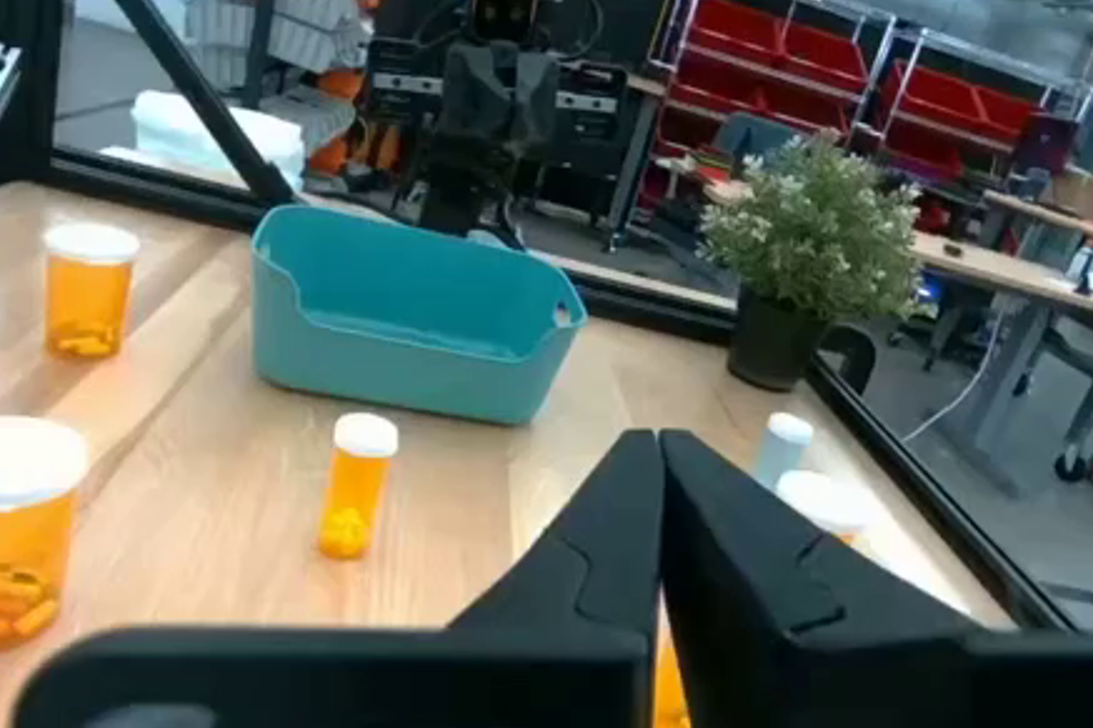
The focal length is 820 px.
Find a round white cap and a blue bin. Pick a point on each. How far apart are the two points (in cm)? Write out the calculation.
Round white cap: at (1, 464), depth ≈ 25.5 cm
Blue bin: at (416, 318), depth ≈ 59.5 cm
Offset across the image ≈ 8.1 cm
Depth offset = 59.5 - 25.5 = 34.0 cm
Straight-line distance = sqrt(offset across the image^2 + depth offset^2) = sqrt(8.1^2 + 34.0^2) = 35.0 cm
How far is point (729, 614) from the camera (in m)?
0.071
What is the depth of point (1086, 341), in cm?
353.6
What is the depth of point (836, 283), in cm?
62.7
